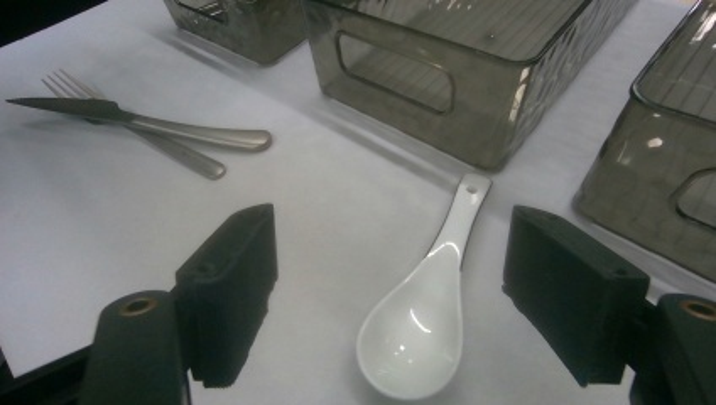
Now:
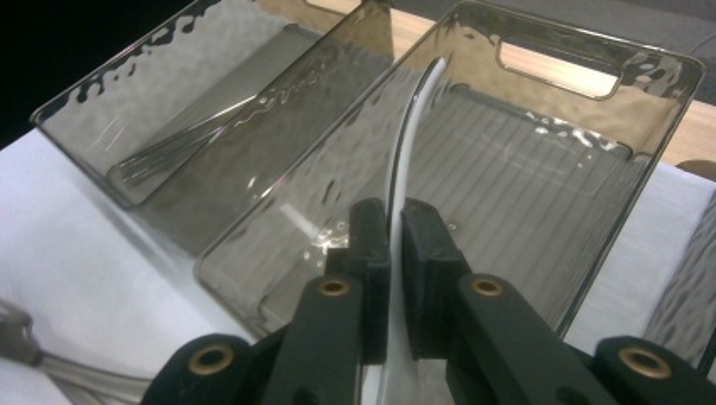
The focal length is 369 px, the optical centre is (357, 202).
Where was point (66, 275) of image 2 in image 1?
[145, 84]
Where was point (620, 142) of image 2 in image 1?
out of view
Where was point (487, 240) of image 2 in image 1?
[519, 46]
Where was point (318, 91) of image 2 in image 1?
out of view
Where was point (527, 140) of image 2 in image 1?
out of view
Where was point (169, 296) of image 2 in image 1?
[242, 90]
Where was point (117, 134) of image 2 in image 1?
out of view
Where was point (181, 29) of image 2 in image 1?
out of view
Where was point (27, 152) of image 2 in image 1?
[100, 16]
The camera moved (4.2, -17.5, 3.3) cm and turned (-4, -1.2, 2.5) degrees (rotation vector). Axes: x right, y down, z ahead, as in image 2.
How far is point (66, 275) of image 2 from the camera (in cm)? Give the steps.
Match in image 1: (145, 84)
Lens distortion: small
Corrected for the turn = (145, 84) rotated by (4, 1.2, -2.5) degrees = (145, 66)
Parallax in y = 66 − 275 = -209 px
Pixels from centre = 66 − 202 = -136 px
Depth = (focal length × move down − pixels from centre × move ahead) ÷ parallax = (369 × (-17.5) − (-136) × 3.3) ÷ (-209) = (-6457.5 − (-448.8)) ÷ (-209) = -6008.7 ÷ (-209) = 28.7 cm
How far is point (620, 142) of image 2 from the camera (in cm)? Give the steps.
Match in image 1: out of view, so can't triangulate
Depth by eye ≈ 26.5 cm
